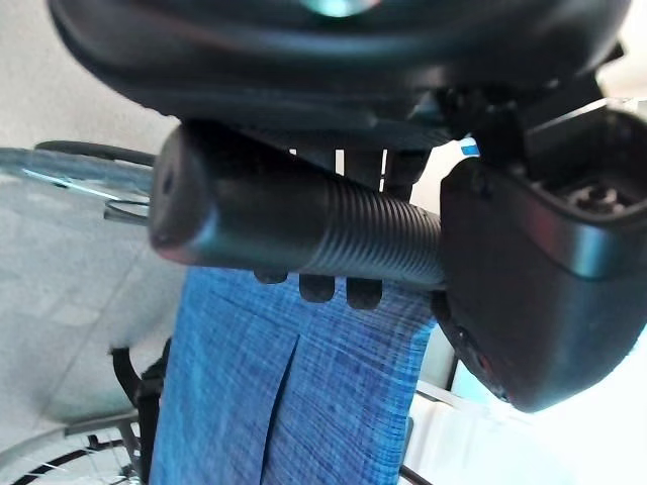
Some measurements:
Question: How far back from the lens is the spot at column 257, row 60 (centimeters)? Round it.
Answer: about 4 centimeters

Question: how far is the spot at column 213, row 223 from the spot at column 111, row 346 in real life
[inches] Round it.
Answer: about 32 inches

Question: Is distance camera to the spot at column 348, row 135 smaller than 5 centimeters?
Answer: no

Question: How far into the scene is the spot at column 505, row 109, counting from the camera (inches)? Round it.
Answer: about 2 inches

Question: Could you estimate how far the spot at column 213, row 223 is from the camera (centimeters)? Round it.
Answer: about 6 centimeters

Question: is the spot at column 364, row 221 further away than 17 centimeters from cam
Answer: no

